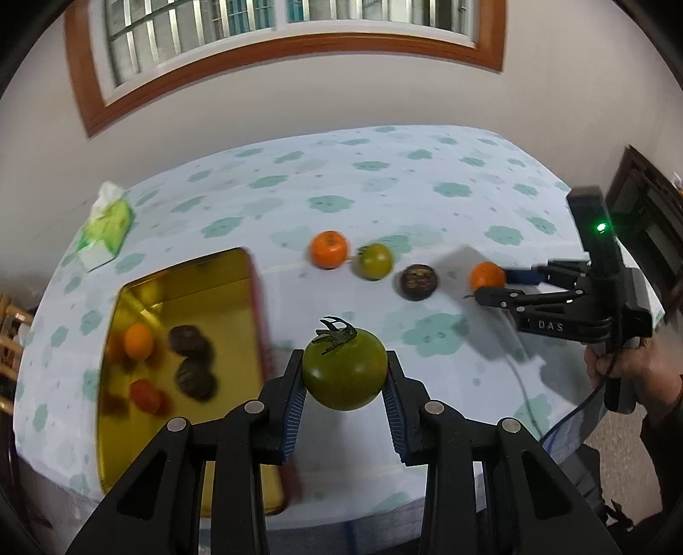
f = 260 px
Is the part of the open gold-lined tin seen at (x=179, y=273) lost if only the left half of the frame is kept?
=> no
Turn the image upside down: which of the dark round fruit seen at (x=419, y=282) or the green tomato seen at (x=344, y=372) would now appear higher?
=> the green tomato
With only the camera's flash as light, would the green tomato seen at (x=344, y=372) receive more flash light than the dark round fruit seen at (x=419, y=282)?
=> yes
